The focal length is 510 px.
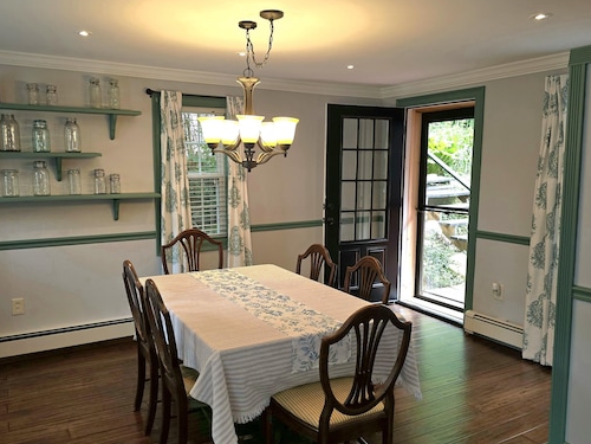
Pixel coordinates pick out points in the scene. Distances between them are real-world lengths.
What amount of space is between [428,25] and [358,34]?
1.43 ft

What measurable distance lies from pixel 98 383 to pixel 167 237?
1.37m

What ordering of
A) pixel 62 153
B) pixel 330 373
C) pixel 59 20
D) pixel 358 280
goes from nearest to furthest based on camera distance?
pixel 330 373 → pixel 59 20 → pixel 62 153 → pixel 358 280

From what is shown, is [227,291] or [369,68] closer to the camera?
[227,291]

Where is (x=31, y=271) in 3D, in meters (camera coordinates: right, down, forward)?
(-2.11, 0.40, 4.00)

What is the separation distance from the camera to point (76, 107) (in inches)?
157

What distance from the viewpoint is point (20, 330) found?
13.1 feet

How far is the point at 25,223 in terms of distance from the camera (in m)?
3.95

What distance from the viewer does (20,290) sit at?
3.97 meters

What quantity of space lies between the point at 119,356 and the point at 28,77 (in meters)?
2.29

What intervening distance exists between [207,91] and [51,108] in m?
1.36

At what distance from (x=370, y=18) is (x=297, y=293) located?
5.38 feet

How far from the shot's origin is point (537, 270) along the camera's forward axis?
401 centimetres

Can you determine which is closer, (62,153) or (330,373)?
(330,373)

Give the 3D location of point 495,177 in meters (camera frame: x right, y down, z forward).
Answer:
(1.74, -0.39, 4.47)

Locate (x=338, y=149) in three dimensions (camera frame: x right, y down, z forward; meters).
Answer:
(0.44, -0.74, 5.29)

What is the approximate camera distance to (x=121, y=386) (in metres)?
3.52

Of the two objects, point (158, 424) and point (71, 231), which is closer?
point (158, 424)

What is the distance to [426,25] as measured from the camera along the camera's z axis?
2998 millimetres

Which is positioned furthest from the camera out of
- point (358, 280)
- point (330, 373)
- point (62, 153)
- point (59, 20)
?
point (358, 280)

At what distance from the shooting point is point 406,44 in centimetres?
350

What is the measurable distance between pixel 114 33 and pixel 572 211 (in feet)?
9.26

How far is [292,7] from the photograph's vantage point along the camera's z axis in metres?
2.64
